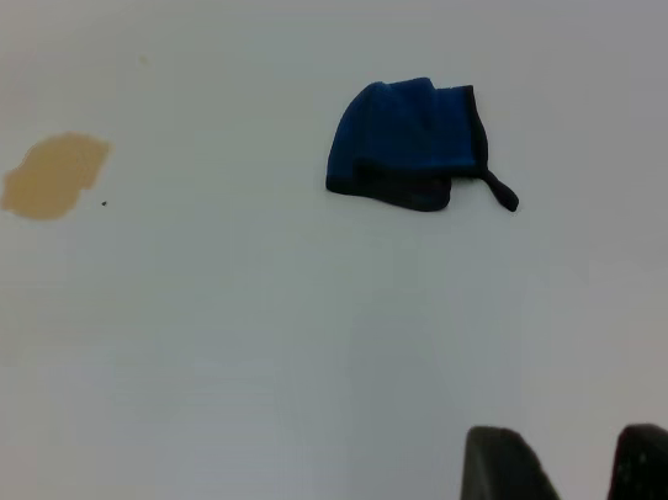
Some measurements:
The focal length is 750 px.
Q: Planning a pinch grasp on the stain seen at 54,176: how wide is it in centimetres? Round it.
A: The stain seen at 54,176: about 10 cm.
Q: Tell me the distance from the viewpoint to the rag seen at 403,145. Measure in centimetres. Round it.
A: Depth: 61 cm.
